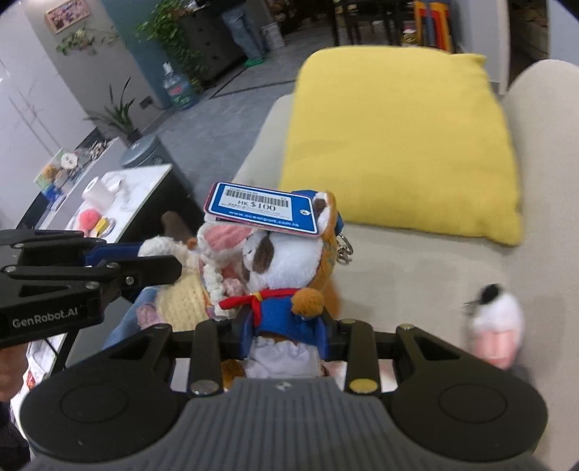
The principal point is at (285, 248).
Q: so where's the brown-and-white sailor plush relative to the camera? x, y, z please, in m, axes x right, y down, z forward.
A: [0.001, 0.006, 0.124]
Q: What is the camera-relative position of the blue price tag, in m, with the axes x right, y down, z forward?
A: [-0.011, -0.019, 0.127]
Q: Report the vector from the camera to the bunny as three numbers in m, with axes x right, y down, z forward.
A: [-0.061, 0.028, 0.160]
